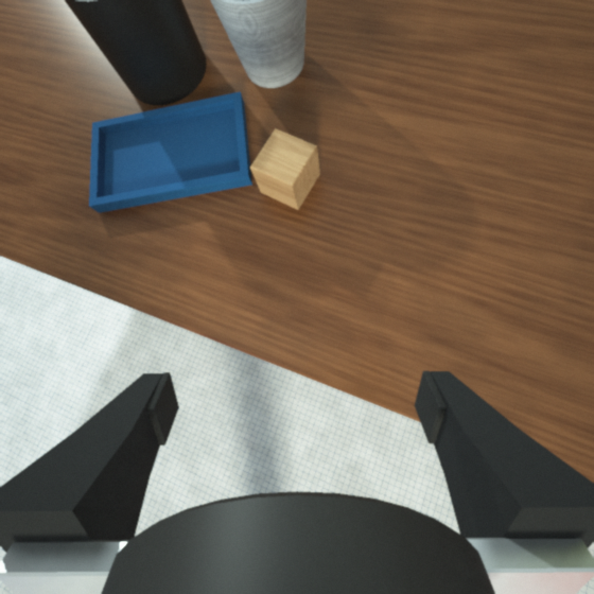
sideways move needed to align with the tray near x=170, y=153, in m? I'd say 0.119 meters to the left.
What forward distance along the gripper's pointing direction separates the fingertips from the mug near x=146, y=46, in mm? 273 millimeters from the fingertips.
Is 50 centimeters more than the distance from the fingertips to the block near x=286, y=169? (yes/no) Yes.
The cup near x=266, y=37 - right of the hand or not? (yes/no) No.
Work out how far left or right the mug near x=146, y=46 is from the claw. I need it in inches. 4.9 inches to the left or so.
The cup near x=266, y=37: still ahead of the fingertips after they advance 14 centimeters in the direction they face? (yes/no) Yes.
